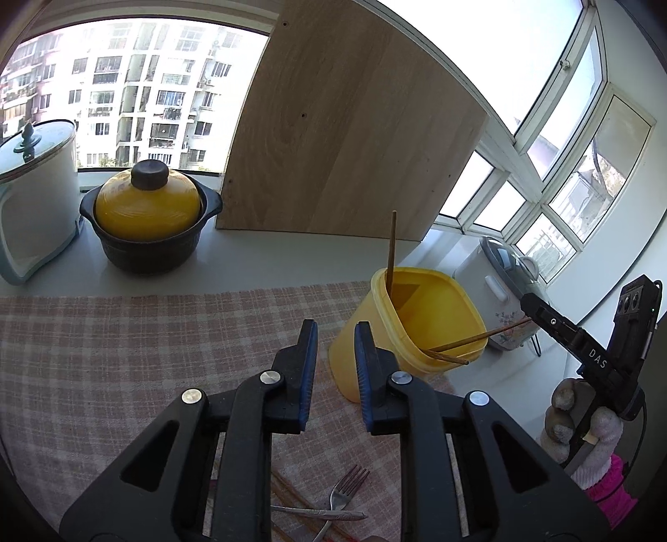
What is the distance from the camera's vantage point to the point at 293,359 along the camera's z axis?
0.290 feet

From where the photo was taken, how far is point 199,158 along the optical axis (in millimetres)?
409

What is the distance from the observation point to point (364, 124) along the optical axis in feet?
1.25

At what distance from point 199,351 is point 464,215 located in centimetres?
105.1

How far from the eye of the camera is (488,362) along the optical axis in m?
0.46

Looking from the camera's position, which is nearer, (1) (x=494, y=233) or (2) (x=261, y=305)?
(2) (x=261, y=305)

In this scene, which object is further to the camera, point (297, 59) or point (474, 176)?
point (474, 176)

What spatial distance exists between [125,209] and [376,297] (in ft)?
0.91

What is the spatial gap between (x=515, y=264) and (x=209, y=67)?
726mm

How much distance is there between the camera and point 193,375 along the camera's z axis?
0.719 feet

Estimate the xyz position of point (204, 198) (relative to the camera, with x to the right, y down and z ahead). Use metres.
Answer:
(-0.175, -0.089, 0.309)

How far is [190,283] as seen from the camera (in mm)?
295

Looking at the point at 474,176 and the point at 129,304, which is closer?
the point at 129,304

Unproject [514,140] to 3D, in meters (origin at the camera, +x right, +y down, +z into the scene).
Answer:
(0.704, -0.484, 0.739)

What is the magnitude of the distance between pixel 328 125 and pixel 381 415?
0.39 m

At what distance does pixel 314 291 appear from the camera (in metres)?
0.39

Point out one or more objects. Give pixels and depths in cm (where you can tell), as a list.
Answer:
- metal fork (340, 498)
- checked cloth (125, 334): 20.4 cm

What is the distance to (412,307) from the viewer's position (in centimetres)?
32.8
